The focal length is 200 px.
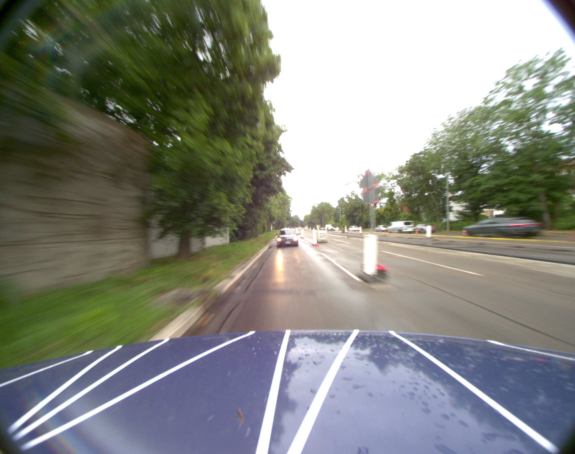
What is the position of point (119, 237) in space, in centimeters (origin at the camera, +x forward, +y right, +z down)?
(522, -436, 21)

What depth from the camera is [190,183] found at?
713cm

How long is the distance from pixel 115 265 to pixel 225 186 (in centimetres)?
366

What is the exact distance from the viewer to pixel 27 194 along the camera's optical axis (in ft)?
12.2

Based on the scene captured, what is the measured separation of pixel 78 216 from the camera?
436 centimetres

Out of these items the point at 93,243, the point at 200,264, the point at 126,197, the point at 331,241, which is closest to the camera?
the point at 93,243

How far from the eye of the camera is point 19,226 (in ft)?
12.1

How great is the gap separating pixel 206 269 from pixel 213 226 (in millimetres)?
1499

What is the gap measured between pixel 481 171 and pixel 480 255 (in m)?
25.5

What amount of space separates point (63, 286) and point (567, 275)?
13.1m

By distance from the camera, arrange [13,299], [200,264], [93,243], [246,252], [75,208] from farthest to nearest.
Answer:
1. [246,252]
2. [200,264]
3. [93,243]
4. [75,208]
5. [13,299]

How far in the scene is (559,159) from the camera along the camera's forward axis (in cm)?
1974

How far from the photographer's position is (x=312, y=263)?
9.53m

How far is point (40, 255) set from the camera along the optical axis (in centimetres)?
389

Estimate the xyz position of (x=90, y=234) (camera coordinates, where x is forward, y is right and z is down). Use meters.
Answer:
(4.53, -4.45, 0.12)

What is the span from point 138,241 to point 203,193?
2.39m

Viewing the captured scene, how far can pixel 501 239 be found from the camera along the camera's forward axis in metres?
16.2

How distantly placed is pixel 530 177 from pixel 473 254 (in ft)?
65.1

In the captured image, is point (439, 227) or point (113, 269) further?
point (439, 227)

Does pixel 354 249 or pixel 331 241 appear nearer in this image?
pixel 354 249

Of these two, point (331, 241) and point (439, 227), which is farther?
point (439, 227)

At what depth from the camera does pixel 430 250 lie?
1246cm

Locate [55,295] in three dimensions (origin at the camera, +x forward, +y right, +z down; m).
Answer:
(4.05, -4.68, 1.32)
